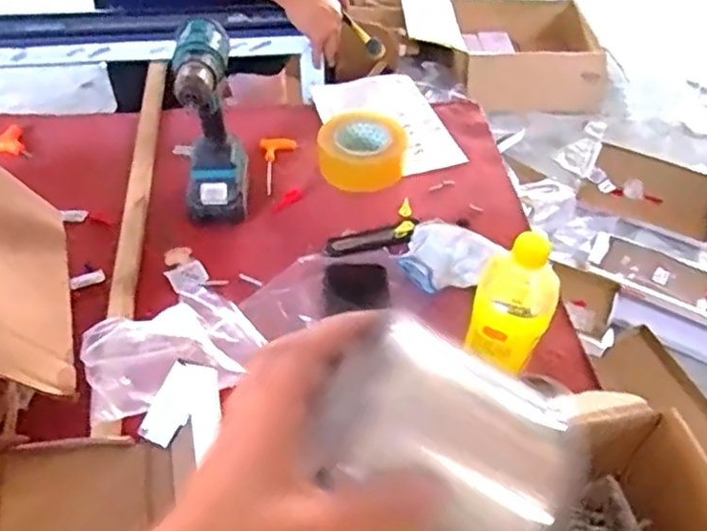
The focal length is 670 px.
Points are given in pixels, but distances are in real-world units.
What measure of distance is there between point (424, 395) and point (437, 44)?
2.376 metres

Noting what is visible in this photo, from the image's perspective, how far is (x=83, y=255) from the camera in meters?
0.868

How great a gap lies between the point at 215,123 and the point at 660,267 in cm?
157.9

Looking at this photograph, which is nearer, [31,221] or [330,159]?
[31,221]

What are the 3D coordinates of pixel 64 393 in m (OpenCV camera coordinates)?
(-0.275, 0.122, 0.635)

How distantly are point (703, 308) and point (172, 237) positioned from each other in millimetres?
1630

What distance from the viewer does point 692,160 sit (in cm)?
232.9

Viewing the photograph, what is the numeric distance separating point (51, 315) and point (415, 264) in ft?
1.342

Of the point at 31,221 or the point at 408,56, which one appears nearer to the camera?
the point at 31,221

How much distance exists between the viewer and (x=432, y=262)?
80.2 cm

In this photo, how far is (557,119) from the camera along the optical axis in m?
2.476

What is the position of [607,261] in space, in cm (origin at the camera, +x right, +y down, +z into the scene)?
(75.8, -1.3, 197.5)

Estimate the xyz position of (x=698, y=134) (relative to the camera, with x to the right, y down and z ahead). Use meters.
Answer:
(1.366, -0.519, 2.613)

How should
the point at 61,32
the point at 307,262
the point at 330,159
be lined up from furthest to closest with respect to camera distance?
the point at 61,32 > the point at 330,159 > the point at 307,262

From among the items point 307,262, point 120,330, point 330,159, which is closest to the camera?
point 120,330

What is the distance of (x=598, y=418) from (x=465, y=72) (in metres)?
2.135

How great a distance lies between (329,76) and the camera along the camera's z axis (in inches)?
48.66

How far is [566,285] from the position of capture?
70.84 inches

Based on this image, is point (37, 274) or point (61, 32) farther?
point (61, 32)

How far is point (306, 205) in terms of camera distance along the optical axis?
3.092 ft

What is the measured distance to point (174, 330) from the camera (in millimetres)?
714

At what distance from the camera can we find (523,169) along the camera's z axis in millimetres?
2229

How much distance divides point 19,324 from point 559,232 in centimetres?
166.1
